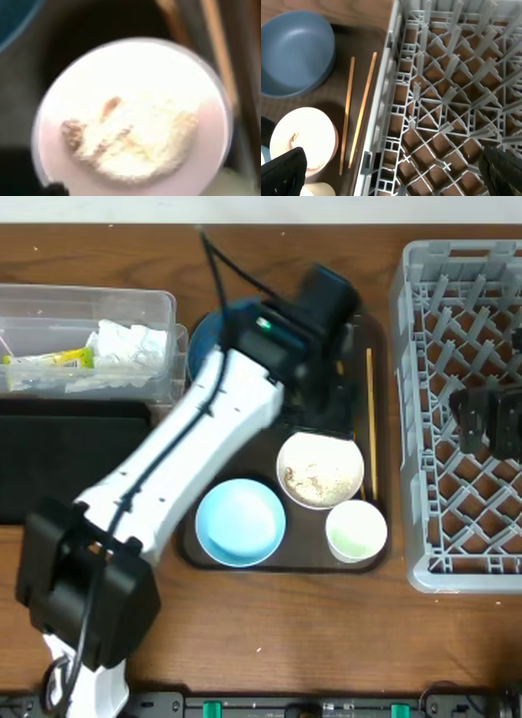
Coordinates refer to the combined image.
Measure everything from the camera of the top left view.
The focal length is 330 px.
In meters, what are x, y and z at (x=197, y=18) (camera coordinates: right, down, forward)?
(0.049, -0.058, 0.233)

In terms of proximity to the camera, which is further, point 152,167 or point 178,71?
point 152,167

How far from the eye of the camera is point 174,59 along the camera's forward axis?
8.12 inches

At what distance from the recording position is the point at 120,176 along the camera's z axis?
0.796 feet

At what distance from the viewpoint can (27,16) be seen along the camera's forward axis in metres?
0.169

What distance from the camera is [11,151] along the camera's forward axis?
24.4 cm

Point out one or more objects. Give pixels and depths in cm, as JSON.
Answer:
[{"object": "cream bowl", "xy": [132, 134], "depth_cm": 24.4}]

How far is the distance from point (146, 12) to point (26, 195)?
0.160 meters

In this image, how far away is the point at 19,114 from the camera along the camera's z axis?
238 millimetres

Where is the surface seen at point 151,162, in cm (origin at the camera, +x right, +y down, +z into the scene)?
(1.6, 4.6, 23.8)

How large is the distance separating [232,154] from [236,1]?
0.122m

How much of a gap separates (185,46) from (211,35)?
0.069ft

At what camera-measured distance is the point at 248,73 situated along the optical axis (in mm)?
242

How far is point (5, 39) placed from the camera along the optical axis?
0.561 feet

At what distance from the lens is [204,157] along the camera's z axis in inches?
8.63

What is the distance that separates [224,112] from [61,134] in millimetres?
112
